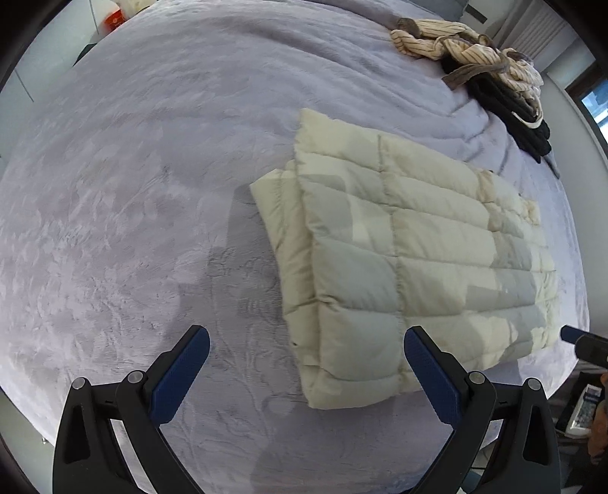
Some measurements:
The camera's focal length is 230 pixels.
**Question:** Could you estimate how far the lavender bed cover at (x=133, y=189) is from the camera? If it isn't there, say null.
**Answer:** Approximately 21.0 centimeters.

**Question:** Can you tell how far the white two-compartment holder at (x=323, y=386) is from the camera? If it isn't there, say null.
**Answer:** null

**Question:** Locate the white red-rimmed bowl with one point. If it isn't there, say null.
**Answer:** null

